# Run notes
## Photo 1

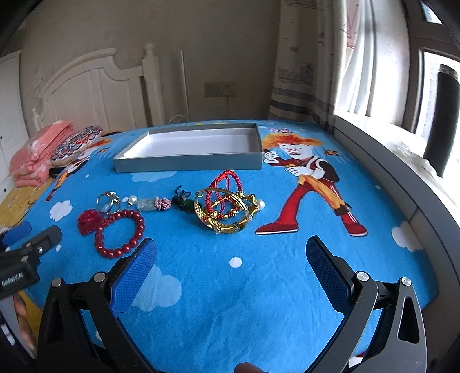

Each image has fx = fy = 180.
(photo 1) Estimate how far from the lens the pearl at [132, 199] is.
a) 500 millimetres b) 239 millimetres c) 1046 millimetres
b)
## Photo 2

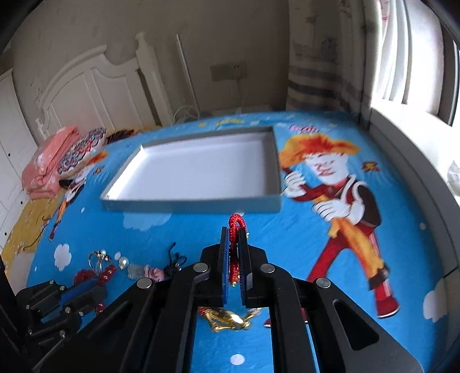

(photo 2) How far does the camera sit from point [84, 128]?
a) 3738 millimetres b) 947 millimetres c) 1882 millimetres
b)
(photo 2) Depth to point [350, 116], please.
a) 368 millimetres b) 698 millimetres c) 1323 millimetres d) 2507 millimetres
a)
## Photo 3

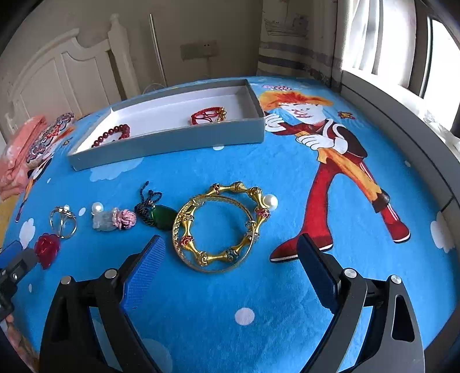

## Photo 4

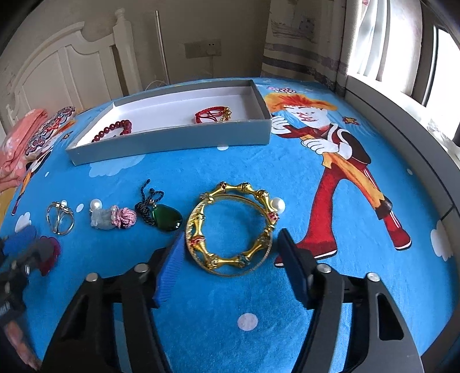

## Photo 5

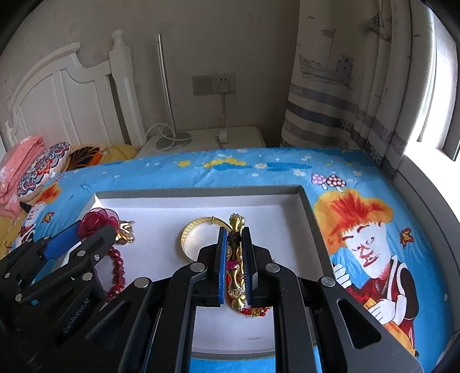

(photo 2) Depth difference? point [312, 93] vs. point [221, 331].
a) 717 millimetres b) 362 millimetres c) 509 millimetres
b)
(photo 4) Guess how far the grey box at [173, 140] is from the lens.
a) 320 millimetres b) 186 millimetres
b)
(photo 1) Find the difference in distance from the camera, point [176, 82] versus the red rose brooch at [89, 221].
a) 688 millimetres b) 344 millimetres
a)
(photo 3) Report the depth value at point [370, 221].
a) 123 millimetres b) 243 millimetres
a)
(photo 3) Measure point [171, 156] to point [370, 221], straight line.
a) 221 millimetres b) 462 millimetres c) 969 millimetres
a)
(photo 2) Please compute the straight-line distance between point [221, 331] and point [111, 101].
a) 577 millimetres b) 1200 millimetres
b)
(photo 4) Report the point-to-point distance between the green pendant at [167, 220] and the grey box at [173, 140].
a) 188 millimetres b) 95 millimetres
b)
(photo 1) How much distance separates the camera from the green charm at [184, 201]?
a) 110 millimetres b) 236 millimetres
b)
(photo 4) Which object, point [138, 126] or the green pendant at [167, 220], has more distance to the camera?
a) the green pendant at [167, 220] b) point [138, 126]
b)
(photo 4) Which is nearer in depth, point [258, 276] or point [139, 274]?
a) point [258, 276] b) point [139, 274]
b)
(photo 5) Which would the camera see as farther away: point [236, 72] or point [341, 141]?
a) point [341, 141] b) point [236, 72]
b)
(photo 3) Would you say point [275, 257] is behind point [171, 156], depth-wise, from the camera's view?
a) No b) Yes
a)
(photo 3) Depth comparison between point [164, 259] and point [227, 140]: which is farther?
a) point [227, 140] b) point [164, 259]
a)
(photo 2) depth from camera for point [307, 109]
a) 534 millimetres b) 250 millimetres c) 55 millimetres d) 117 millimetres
a)
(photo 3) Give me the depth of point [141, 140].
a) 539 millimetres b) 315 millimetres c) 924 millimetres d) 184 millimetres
d)
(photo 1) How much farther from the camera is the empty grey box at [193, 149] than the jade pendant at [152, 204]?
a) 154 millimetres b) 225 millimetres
a)
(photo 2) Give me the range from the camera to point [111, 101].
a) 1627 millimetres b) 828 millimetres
b)
